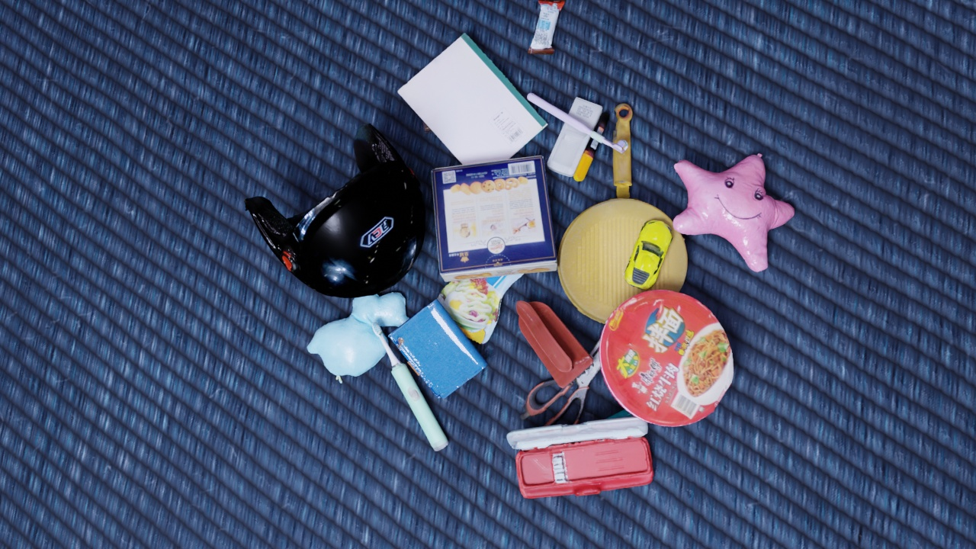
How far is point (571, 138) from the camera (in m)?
1.117
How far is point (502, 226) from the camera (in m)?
1.070
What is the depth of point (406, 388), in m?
1.082
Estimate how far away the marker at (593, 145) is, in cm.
111.7
